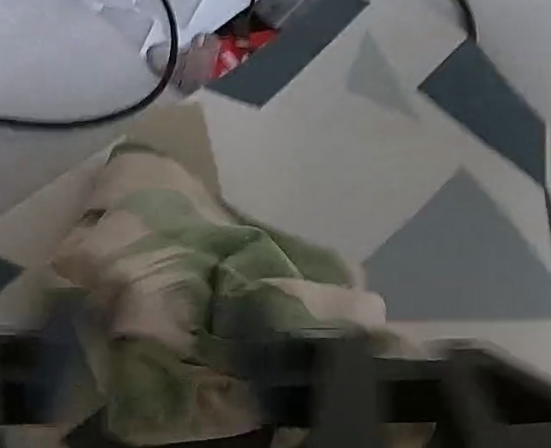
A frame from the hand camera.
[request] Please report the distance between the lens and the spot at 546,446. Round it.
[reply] I'd estimate 0.07m.
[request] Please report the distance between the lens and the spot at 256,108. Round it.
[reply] I'd estimate 0.33m.
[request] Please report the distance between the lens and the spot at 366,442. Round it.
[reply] I'd estimate 0.08m.
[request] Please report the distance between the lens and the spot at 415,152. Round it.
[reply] I'd estimate 0.36m.
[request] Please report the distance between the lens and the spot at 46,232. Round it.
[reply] I'd estimate 0.24m.
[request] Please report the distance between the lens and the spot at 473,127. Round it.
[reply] I'd estimate 0.39m.
